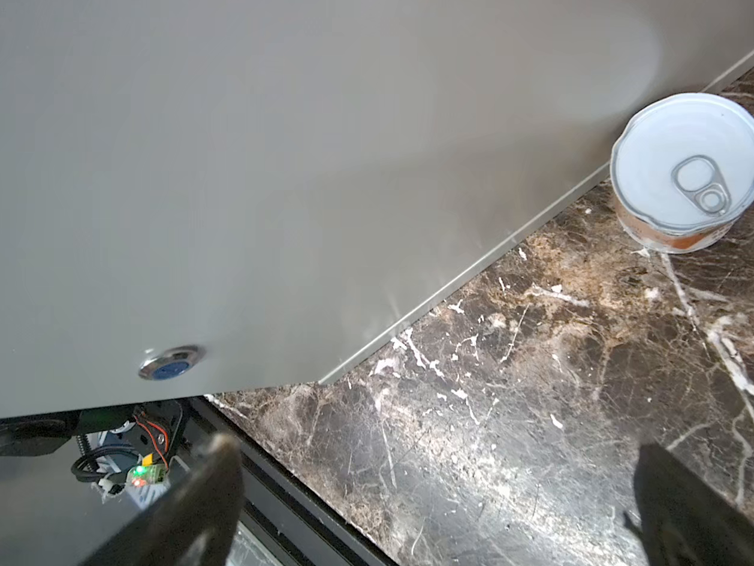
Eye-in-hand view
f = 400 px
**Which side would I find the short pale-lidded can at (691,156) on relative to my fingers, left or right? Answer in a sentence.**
To line up with the short pale-lidded can at (691,156), the gripper must shift right.

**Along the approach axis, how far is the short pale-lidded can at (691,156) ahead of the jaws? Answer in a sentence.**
To be level with the short pale-lidded can at (691,156), the gripper must still advance 0.153m.

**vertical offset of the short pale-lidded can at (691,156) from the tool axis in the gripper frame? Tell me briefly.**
The gripper should go 0.026m up.

